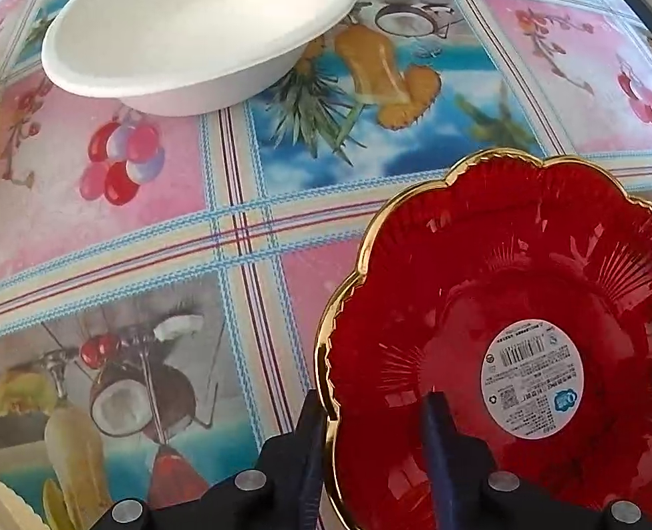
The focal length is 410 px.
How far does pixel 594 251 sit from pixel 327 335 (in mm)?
103

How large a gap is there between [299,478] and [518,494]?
0.147ft

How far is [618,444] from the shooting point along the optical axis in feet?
0.368

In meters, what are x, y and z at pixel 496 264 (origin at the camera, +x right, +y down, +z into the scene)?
(0.058, -0.001, 0.133)

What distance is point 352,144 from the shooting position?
158mm

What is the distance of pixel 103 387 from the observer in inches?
4.86

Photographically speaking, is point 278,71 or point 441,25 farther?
point 441,25

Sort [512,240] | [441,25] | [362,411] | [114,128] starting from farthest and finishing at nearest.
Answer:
1. [441,25]
2. [114,128]
3. [512,240]
4. [362,411]

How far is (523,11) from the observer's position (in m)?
0.202

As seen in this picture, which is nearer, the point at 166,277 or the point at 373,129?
the point at 166,277

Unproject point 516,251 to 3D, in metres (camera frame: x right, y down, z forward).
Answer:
(0.066, -0.006, 0.132)

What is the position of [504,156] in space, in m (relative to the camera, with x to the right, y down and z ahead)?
(0.055, -0.035, 0.118)

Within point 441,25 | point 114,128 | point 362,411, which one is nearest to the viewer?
point 362,411

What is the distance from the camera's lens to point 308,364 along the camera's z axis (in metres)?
0.129

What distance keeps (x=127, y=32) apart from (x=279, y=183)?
0.113 meters

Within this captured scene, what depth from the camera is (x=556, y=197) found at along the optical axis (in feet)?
0.411

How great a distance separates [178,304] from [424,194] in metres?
0.087

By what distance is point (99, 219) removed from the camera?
144mm

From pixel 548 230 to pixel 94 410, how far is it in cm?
17.1

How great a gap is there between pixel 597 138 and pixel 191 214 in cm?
19.2

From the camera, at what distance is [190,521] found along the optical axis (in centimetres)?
6.6

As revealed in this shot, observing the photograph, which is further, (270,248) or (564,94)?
(564,94)

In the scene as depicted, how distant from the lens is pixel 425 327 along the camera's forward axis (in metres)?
0.128
